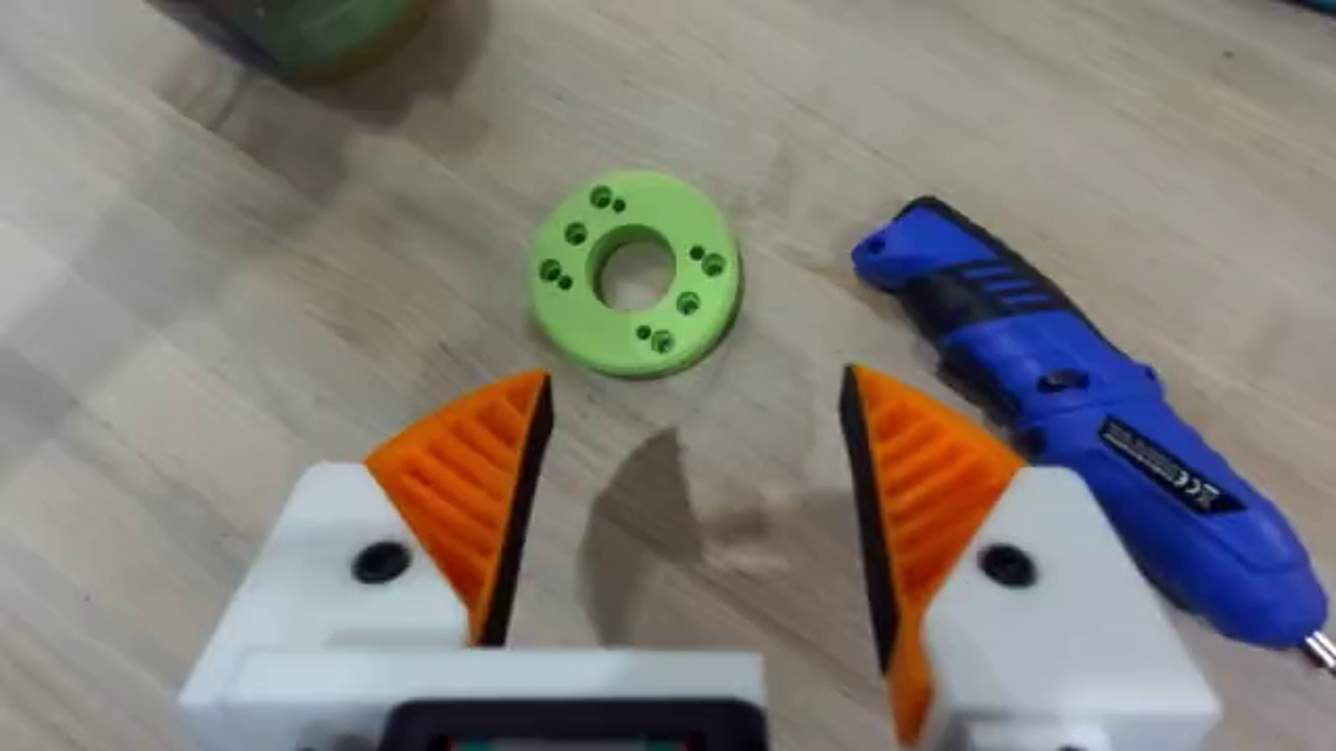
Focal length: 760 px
Width-wise, the green disc comes in at 8.9 cm.
